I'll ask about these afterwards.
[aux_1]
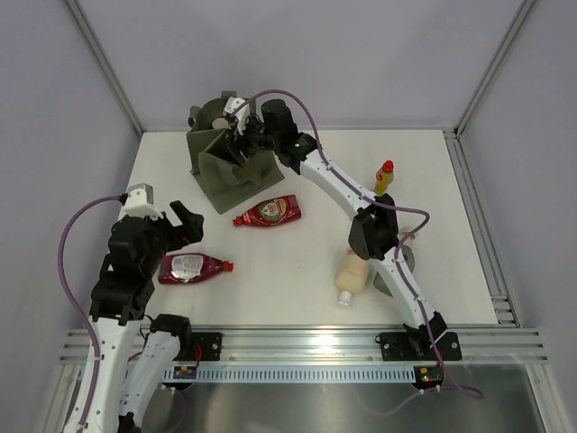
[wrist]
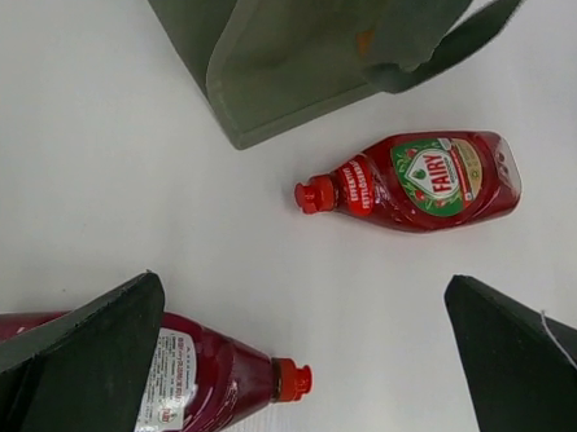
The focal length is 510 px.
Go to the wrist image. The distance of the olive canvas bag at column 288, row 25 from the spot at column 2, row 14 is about 9.0 in.
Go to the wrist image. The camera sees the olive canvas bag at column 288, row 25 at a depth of 14.4 in.
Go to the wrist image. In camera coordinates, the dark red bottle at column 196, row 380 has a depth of 12.6 in.
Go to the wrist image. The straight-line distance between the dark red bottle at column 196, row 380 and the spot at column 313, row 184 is 6.8 in.
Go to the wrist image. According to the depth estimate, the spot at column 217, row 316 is 15.0 in from the camera.
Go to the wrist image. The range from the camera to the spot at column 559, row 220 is 20.3 in.
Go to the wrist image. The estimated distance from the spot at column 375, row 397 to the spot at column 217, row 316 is 5.6 in.
